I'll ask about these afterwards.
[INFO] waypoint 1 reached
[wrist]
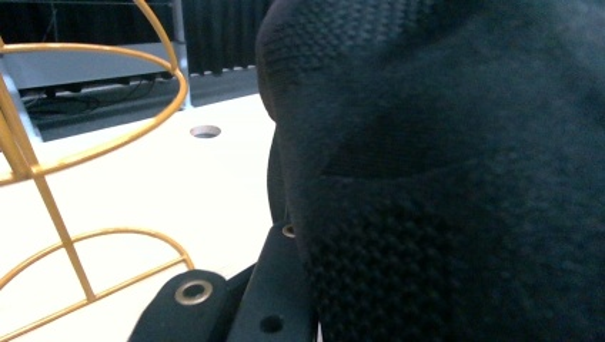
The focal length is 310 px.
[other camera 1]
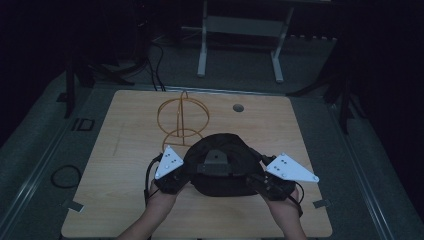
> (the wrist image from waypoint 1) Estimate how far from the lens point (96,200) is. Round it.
roughly 34 centimetres
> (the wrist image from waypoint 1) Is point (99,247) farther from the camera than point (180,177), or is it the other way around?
point (180,177)
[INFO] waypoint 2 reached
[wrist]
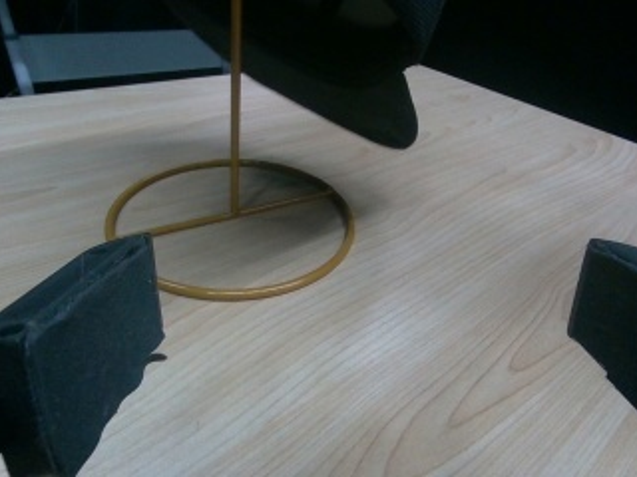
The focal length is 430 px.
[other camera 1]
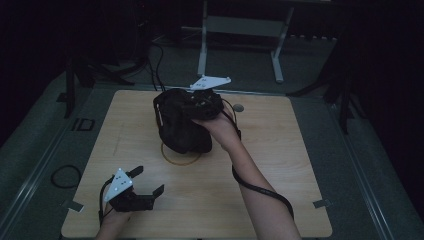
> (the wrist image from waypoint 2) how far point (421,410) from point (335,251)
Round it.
roughly 11 centimetres
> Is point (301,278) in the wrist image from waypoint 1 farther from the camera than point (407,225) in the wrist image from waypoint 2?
no
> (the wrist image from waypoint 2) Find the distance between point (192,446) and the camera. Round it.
roughly 16 centimetres
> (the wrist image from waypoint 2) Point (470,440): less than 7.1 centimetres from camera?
no
